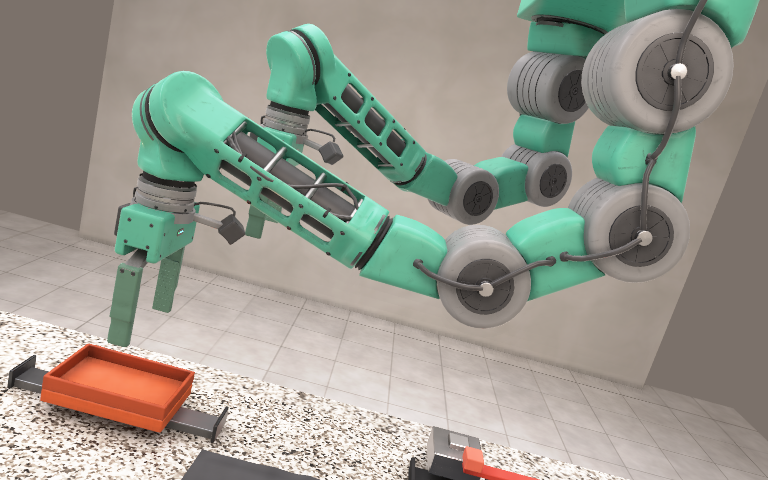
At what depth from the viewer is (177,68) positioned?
3637 millimetres

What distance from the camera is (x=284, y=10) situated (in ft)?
11.586

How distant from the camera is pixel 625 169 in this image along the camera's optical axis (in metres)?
0.604

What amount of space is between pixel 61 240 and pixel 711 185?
159.70 inches

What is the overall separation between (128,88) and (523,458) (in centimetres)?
353.3

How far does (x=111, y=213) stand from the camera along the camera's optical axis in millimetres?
3863

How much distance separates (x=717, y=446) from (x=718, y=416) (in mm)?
520

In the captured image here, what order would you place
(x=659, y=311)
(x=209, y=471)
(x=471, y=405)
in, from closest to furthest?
(x=209, y=471) < (x=471, y=405) < (x=659, y=311)

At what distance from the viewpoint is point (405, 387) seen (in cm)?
309.0

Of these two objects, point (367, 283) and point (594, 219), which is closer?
point (594, 219)

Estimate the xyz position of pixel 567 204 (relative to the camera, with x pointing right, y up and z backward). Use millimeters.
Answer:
(1140, 221, -3705)

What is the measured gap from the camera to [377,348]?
11.381 ft

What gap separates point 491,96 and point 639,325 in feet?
5.767

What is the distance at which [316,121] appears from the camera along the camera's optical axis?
366.7 centimetres

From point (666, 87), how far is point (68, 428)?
2.463ft

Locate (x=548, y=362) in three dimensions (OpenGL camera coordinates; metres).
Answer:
(1.088, -0.810, -3.944)

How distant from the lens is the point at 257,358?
296.9cm

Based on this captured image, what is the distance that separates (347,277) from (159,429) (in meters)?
3.166

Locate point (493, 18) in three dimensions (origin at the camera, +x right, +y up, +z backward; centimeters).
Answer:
(64.0, 129.4, -348.4)

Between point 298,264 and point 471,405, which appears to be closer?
point 471,405

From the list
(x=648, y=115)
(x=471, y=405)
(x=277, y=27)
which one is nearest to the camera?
(x=648, y=115)

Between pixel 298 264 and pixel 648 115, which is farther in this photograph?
pixel 298 264

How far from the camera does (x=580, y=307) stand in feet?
12.629
